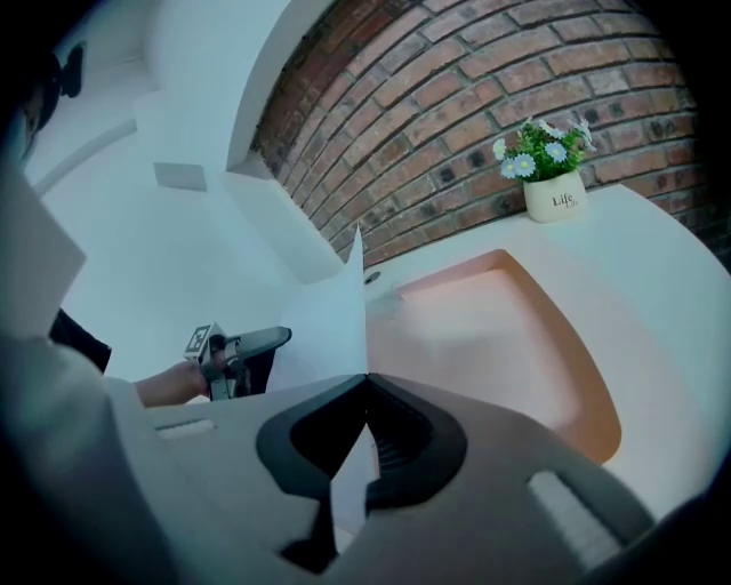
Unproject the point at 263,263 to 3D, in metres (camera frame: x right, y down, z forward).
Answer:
(-0.427, -0.111, 0.626)

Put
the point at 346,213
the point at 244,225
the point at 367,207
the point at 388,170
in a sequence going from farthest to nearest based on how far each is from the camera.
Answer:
the point at 244,225
the point at 346,213
the point at 367,207
the point at 388,170

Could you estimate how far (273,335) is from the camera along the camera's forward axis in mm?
231

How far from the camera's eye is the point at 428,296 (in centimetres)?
29.6

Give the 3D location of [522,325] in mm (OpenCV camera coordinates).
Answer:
(167, 37, 151)

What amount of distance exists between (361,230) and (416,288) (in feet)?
1.164

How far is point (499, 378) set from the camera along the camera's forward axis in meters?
0.132

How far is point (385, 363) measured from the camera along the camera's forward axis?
0.244 m

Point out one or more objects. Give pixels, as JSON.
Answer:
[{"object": "paper", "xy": [324, 333]}]

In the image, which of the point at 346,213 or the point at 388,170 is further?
the point at 346,213

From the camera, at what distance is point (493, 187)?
30.2cm

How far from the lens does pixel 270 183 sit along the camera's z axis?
56.7 centimetres

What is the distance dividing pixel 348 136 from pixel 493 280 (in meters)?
0.483

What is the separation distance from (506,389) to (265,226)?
0.739 m

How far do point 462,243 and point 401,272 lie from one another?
0.171m

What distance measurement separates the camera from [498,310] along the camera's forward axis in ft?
0.612

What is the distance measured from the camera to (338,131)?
367 millimetres

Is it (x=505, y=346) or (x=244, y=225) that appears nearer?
(x=505, y=346)
